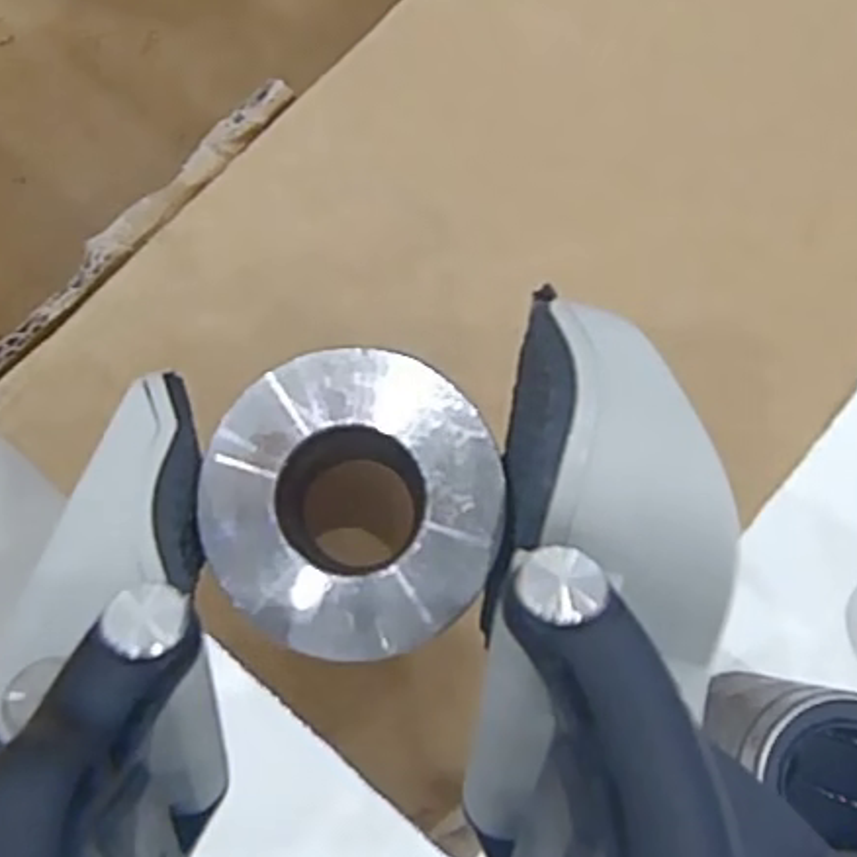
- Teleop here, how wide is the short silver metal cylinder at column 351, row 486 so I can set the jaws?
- 3.6cm
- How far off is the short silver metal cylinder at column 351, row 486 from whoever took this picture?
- 12.1cm
